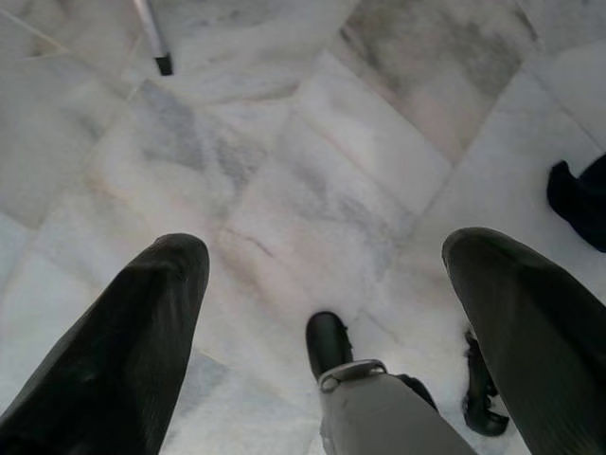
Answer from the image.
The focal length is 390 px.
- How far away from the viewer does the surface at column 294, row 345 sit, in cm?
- 63.4cm
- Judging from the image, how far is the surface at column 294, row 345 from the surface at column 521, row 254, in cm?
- 58.8cm
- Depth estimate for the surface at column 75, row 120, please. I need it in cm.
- 65.8cm
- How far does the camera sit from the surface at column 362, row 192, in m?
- 0.659m
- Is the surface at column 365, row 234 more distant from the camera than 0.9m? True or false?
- false
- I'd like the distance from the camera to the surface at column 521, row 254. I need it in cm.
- 8.0cm
